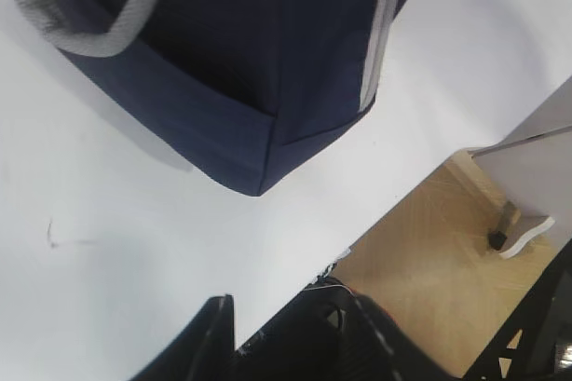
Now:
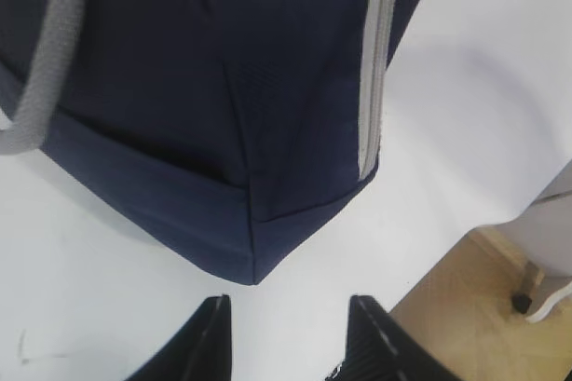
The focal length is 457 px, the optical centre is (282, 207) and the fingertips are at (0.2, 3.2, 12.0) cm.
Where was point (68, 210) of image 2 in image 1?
[83, 112]
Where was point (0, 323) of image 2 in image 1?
[29, 211]
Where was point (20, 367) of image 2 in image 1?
[50, 250]
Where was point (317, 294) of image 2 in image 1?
[310, 208]
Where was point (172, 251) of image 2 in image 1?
[186, 161]
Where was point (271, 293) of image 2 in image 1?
[269, 204]
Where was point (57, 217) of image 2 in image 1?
[73, 118]
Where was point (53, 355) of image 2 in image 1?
[78, 241]
